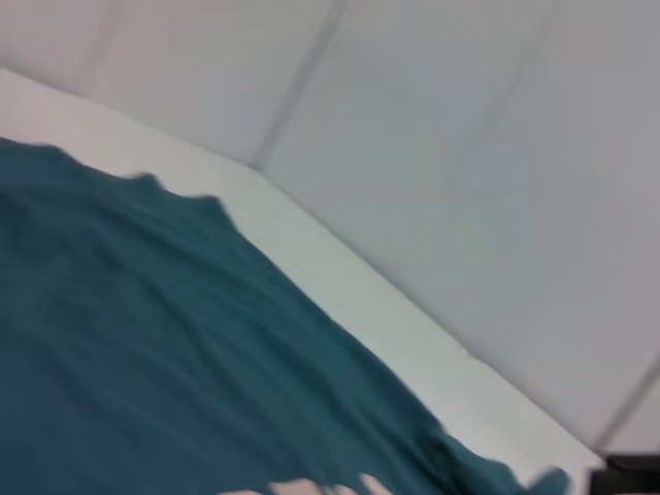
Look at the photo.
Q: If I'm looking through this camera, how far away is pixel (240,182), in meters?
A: Maybe 1.069 meters.
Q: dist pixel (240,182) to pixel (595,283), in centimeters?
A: Roughly 57.4 centimeters.
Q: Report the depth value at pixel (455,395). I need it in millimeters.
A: The depth is 699 millimeters.
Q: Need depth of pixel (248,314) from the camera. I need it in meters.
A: 0.551 meters or so.
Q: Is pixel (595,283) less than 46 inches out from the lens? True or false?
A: true
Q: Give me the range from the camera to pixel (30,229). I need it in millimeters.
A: It's 466 millimeters away.
